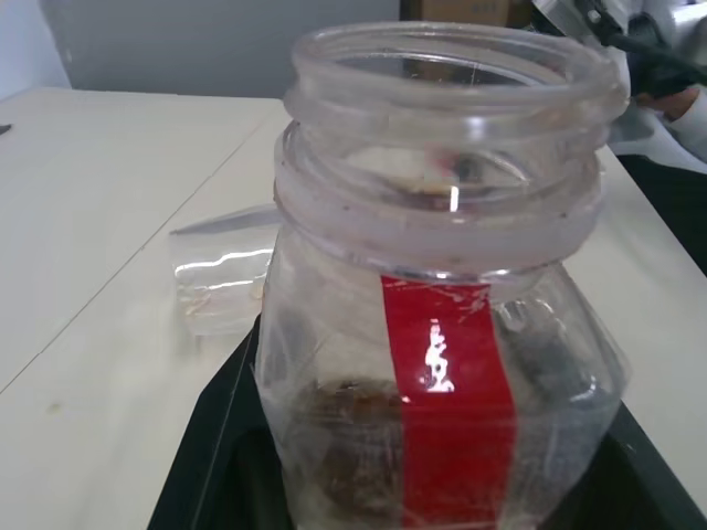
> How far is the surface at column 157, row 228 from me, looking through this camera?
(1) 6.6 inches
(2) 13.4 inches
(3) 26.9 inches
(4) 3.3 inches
2
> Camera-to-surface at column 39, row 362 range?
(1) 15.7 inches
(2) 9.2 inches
2
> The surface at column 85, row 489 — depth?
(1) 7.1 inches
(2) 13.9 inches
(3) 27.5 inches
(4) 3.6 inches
1
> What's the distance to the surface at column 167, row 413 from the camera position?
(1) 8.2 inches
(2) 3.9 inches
1
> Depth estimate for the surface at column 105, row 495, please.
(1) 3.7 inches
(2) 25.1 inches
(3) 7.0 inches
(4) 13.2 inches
3
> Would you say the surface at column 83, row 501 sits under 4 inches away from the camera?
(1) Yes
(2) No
2
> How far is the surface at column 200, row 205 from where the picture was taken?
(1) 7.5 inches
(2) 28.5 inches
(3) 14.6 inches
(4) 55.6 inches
3
